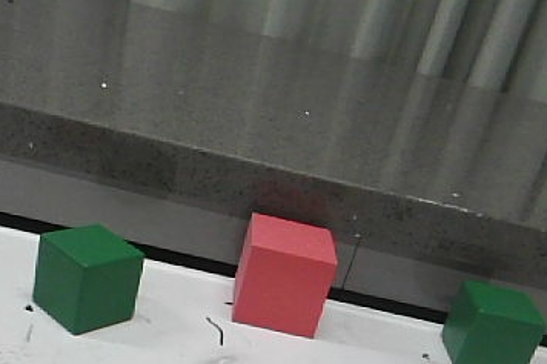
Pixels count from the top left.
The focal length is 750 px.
1. Set the gripper width for the green cube @ (89, 271): how wide is it? Answer in a sentence.
From the image, the width of the green cube @ (89, 271) is estimated at 6.4 centimeters.
2. Range to the green cube @ (89, 271)? Answer in a sentence.
The picture puts the green cube @ (89, 271) at a depth of 44.6 centimeters.
